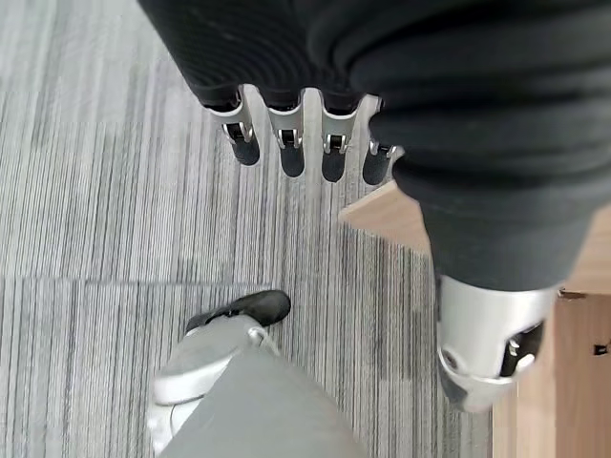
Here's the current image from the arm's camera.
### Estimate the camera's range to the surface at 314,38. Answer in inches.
2.3 in

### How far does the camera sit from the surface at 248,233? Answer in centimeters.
57.1 cm

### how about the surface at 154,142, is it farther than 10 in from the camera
yes

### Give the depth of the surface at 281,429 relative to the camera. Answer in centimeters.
13.9 cm

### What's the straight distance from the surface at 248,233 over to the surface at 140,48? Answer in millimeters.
394 mm

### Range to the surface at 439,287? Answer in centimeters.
7.8 cm

